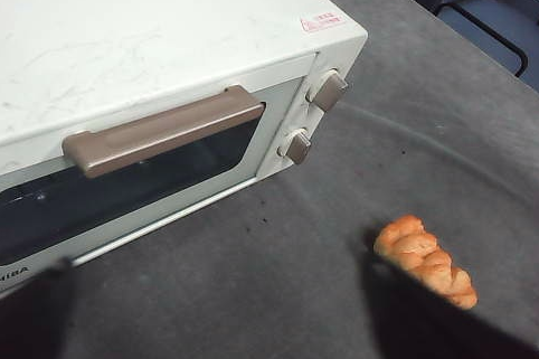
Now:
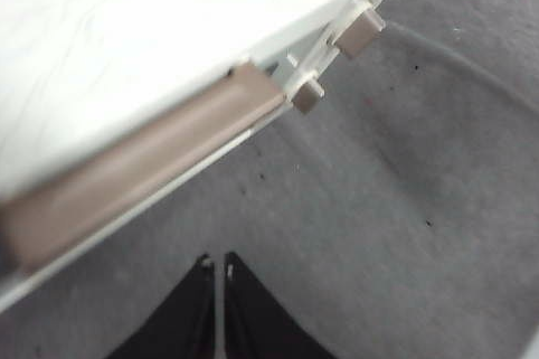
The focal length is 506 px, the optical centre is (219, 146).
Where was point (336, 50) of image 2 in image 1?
[317, 109]
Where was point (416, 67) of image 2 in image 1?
[403, 152]
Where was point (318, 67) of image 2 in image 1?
[305, 126]
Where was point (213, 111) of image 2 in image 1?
[211, 107]
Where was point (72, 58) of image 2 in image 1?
[123, 65]
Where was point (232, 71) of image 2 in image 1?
[226, 89]
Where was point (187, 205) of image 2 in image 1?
[200, 234]
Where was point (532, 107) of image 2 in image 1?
[513, 191]
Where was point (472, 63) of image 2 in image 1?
[455, 152]
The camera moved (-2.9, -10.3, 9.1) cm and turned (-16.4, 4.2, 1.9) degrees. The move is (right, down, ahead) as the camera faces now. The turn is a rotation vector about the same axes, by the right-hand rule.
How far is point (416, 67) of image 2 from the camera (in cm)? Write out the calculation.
Match in image 1: (403, 152)
Lens distortion: small
Corrected for the turn = (403, 152) rotated by (16.4, -4.2, -1.9) degrees = (366, -1)
Disparity in y = -1 − 67 = -68 px
Pixels from centre = -1 − 146 = -147 px
Depth = (focal length × move down − pixels from centre × move ahead) / disparity = (506 × (-10.3) − (-147) × 9.1) / (-68) = (-5211.8 − (-1337.7)) / (-68) = -3874.1 / (-68) = 57.0 cm
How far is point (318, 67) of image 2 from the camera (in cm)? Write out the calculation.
Match in image 1: (305, 126)
Lens distortion: small
Corrected for the turn = (305, 126) rotated by (16.4, -4.2, -1.9) degrees = (267, -26)
Disparity in y = -26 − 67 = -93 px
Pixels from centre = -26 − 146 = -172 px
Depth = (focal length × move down − pixels from centre × move ahead) / disparity = (506 × (-10.3) − (-172) × 9.1) / (-93) = (-5211.8 − (-1565.2)) / (-93) = -3646.6 / (-93) = 39.2 cm
